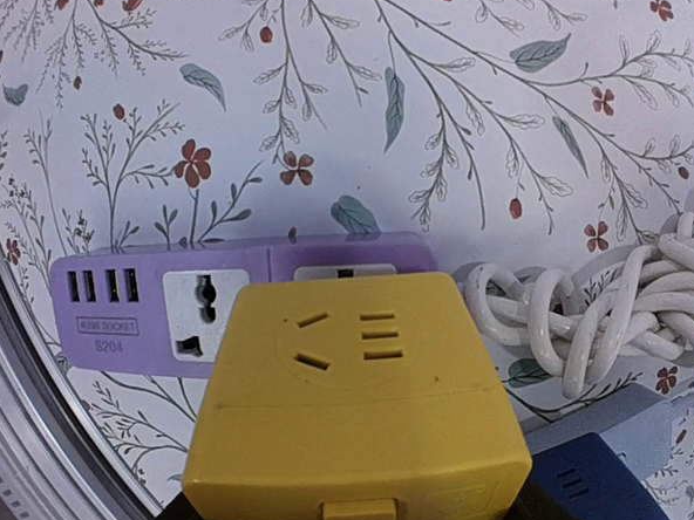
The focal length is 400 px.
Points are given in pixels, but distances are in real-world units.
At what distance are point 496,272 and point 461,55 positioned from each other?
3.60 inches

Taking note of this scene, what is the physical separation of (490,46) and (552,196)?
69 millimetres

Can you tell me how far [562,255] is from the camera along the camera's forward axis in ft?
0.51

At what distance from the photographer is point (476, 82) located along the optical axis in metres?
0.15

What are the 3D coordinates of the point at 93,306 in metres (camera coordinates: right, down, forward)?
(-0.102, 0.019, 0.139)

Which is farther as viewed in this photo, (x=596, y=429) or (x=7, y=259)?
(x=7, y=259)

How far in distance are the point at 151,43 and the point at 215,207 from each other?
0.09 m

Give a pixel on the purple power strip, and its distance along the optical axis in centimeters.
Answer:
(155, 310), 13.7 centimeters

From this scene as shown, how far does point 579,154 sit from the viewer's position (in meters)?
0.15

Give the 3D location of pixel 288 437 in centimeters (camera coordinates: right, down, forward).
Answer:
(-1.0, 3.0, 6.2)

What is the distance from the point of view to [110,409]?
17.8cm

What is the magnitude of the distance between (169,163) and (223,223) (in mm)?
38

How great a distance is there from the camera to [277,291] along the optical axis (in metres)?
0.10

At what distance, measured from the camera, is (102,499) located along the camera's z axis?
18.9 cm

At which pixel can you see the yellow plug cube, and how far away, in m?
(356, 410), 0.067 m

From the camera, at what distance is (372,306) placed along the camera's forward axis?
3.67 inches

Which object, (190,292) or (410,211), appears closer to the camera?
(190,292)

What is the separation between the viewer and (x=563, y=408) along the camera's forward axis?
162 mm

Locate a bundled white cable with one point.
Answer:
[594,305]
